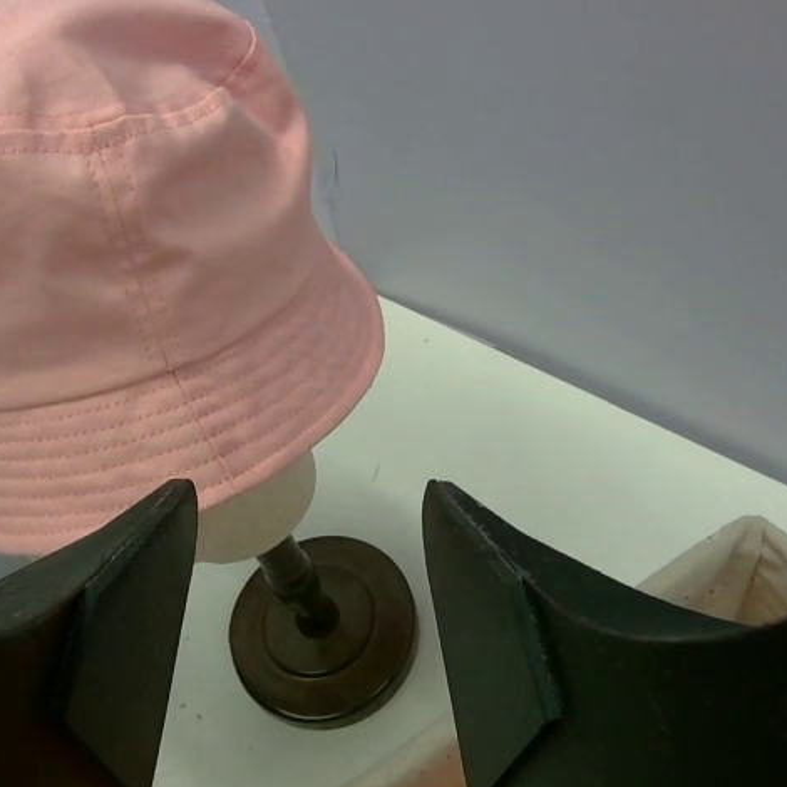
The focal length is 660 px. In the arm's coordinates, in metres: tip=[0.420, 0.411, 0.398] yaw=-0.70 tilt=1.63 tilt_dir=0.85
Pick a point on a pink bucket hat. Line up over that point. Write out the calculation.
Pink bucket hat: pixel (118, 302)
Spot straight below the gripper: (434, 755)
Gap right in the picture ≈ -0.057 m
Gap up in the picture ≈ 0.077 m
Picture right, in the arm's axes = (cos(yaw), sin(yaw)) = (cos(-0.70), sin(-0.70)) = (0.765, -0.644)
Picture up, in the arm's axes = (-sin(yaw), cos(yaw)) = (0.644, 0.765)
Move = gap right · picture right + gap up · picture up = -0.057 · (0.765, -0.644) + 0.077 · (0.644, 0.765) = (0.006, 0.096) m
Target = tip + move = (0.420, 0.411) + (0.006, 0.096) = (0.426, 0.507) m
Distance to move = √(0.006² + 0.096²) = 0.096 m
Lined up already (within 0.02 m)? 0.096 ≥ 0.02, so no
